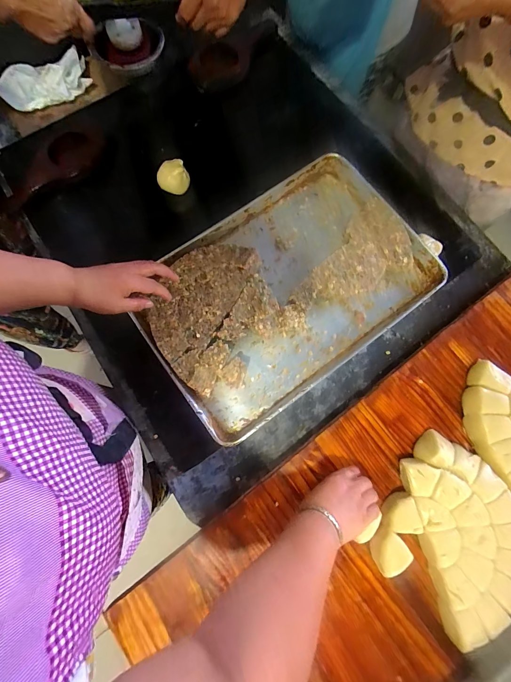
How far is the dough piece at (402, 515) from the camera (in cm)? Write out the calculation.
Edge pixels: (383, 516), (428, 515)
Real size: about 7.8 cm
Size in the image = sqrt((428 - 383)^2 + (516 - 515)^2) = 45 px
Focal length: about 290 px
Depth = focal length * real size / size in the image = 290 * 7.8 / 45 = 50.3 cm
